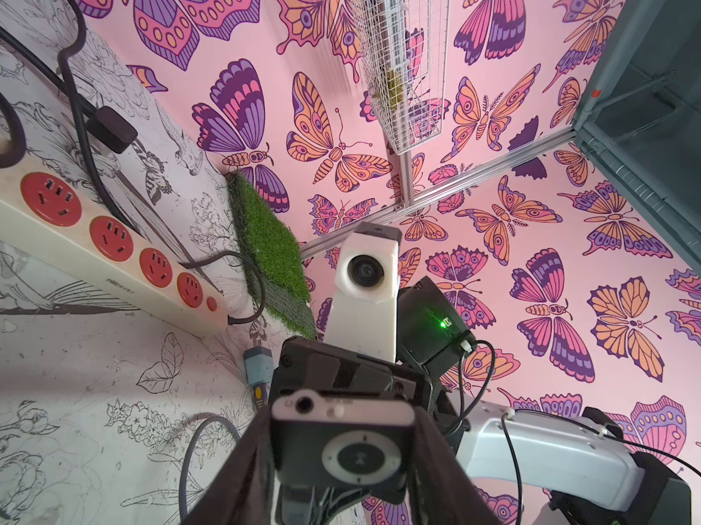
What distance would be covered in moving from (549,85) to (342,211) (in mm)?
608

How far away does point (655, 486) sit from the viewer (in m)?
0.280

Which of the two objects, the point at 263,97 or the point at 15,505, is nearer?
the point at 15,505

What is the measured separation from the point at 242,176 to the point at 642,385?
0.956 m

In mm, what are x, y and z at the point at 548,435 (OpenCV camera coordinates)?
(195, 159, 299)

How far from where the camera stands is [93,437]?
7.73 inches

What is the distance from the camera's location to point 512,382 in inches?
28.42

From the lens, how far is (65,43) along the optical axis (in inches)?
11.81

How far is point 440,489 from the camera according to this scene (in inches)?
2.57

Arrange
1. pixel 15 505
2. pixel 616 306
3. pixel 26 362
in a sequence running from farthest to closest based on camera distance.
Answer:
1. pixel 616 306
2. pixel 26 362
3. pixel 15 505

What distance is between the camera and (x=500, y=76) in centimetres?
67.1

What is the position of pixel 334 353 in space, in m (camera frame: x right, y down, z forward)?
(-0.011, 0.054, 0.189)

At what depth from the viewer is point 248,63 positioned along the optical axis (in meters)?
0.488

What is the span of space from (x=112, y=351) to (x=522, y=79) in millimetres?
892

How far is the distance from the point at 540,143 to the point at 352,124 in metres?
0.620

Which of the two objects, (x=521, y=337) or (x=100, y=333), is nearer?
(x=100, y=333)

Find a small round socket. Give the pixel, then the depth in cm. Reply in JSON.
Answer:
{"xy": [304, 404], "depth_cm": 8.8}

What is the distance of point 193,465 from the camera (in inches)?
10.55
